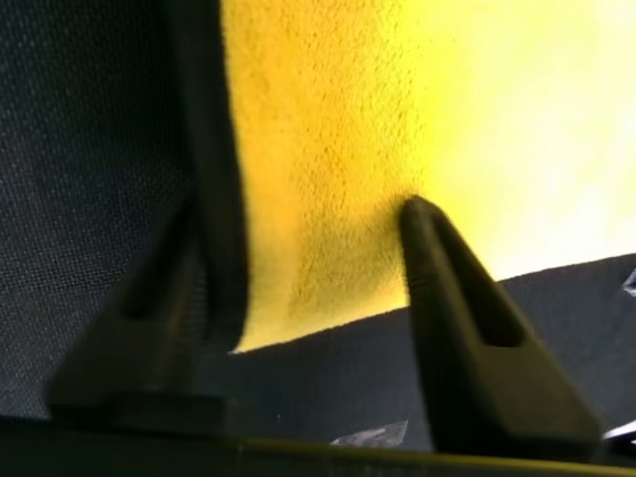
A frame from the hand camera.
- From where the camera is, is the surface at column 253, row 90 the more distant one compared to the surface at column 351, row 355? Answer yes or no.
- no
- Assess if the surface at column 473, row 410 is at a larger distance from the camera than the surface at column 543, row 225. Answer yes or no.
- no
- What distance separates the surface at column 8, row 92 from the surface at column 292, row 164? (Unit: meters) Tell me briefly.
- About 0.071 meters.
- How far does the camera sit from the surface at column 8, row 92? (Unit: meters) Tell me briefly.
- 0.092 meters.
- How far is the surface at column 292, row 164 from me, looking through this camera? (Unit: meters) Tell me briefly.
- Approximately 0.118 meters.
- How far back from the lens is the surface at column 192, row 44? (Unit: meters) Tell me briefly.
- Around 0.101 meters.
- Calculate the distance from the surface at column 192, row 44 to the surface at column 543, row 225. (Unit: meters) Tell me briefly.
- I'd say 0.138 meters.
